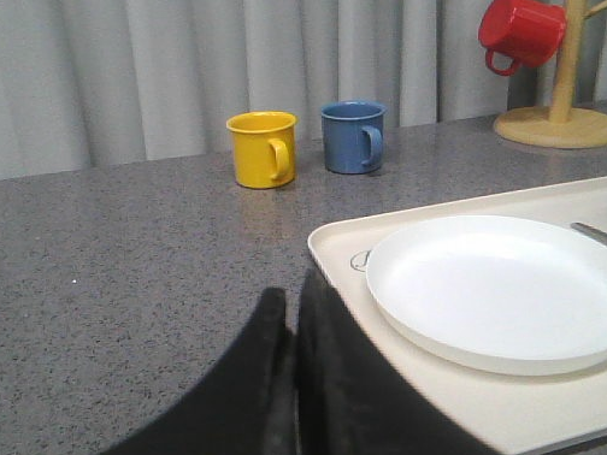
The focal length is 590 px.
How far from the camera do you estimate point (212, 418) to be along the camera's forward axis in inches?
2.74

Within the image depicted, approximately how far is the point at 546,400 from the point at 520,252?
16.6cm

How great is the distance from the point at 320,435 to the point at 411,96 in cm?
76.6

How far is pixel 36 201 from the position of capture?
0.640 m

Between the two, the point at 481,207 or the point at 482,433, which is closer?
the point at 482,433

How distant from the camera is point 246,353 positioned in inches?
3.52

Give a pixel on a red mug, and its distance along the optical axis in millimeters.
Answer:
(518, 33), 662 millimeters

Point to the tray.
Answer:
(496,415)

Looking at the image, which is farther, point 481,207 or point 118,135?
point 118,135

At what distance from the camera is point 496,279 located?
44.0cm

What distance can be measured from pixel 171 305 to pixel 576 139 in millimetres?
521

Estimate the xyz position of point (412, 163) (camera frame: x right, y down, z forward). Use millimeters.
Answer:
(128, -76, 689)

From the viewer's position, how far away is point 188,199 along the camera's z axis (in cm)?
62.4

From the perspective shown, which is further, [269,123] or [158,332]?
[269,123]

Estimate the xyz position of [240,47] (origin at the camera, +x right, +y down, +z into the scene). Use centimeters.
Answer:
(-8.0, -22.7, 73.4)

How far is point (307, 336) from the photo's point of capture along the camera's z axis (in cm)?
10.5

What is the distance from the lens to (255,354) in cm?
8.9

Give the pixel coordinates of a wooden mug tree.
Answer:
(563, 89)

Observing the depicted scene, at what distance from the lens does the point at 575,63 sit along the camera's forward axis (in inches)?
28.36

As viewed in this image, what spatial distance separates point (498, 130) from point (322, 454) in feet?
2.462
